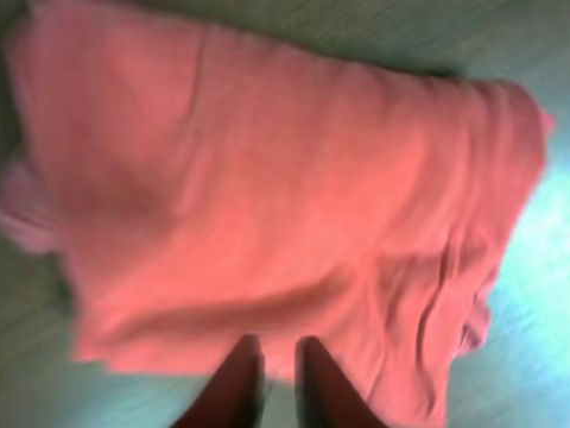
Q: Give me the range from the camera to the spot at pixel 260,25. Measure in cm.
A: Around 19.6 centimeters
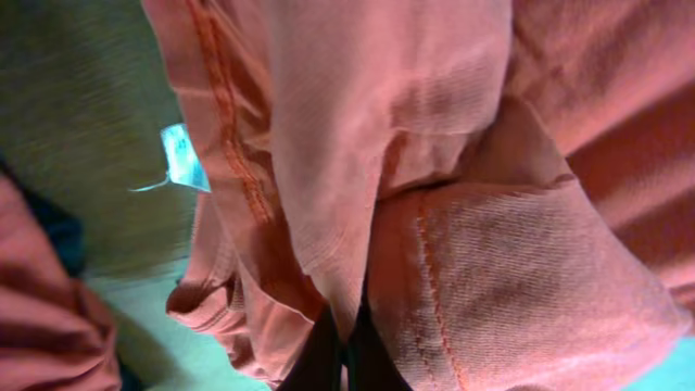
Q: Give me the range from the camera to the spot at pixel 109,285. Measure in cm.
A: Around 20.3 centimeters
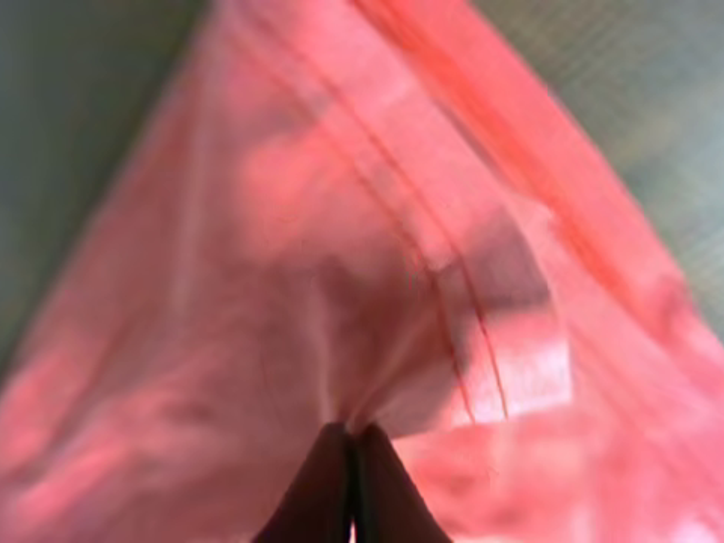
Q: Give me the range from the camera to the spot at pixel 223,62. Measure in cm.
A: Around 13.5 centimeters
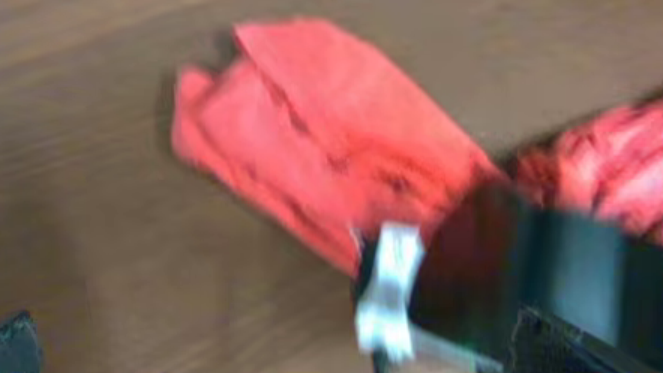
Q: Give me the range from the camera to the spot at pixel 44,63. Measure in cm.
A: Around 33.9 centimeters
